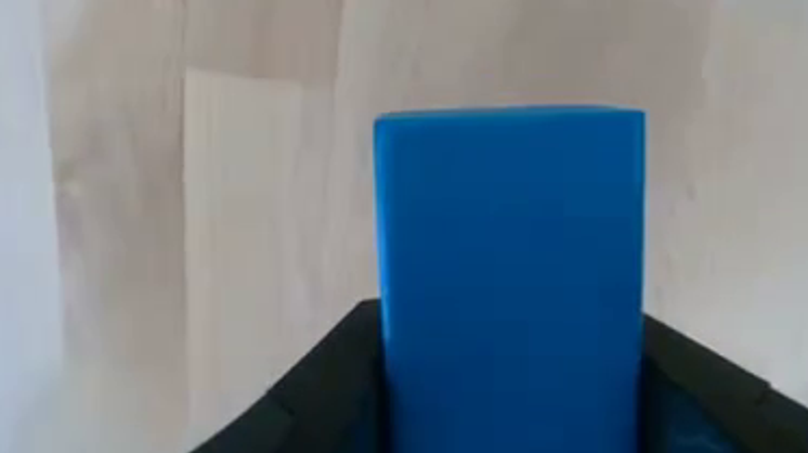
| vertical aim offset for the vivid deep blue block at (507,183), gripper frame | up: 1.3 inches |
